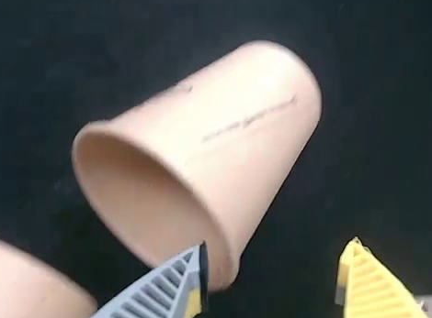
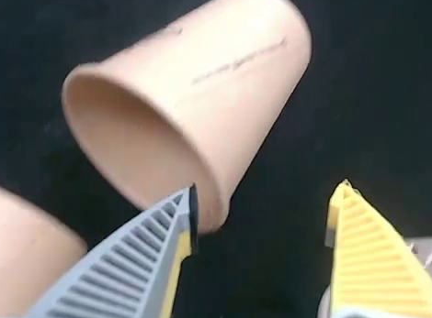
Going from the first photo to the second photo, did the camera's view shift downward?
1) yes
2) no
1
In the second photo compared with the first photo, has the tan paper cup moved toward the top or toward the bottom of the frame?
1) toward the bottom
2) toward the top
2
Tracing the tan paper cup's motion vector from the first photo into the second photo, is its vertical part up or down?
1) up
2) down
1
